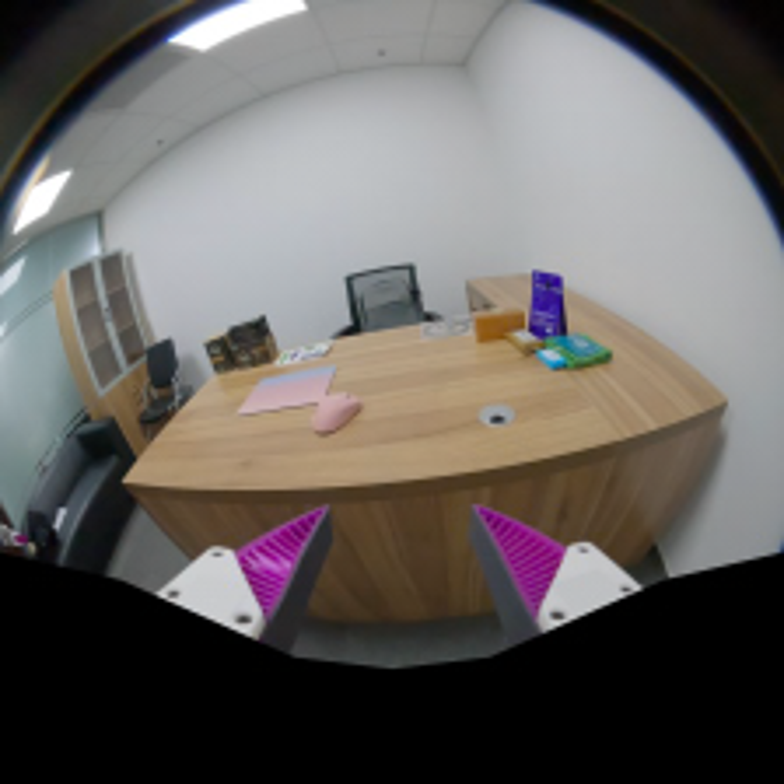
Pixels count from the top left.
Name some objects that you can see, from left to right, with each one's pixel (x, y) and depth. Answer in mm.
- black office chair: [162, 397]; 2185 mm
- pink laptop: [306, 386]; 804 mm
- pink mouse: [334, 411]; 617 mm
- black office chair: [386, 295]; 1635 mm
- orange box: [488, 327]; 830 mm
- purple box: [547, 316]; 760 mm
- green snack package: [575, 351]; 651 mm

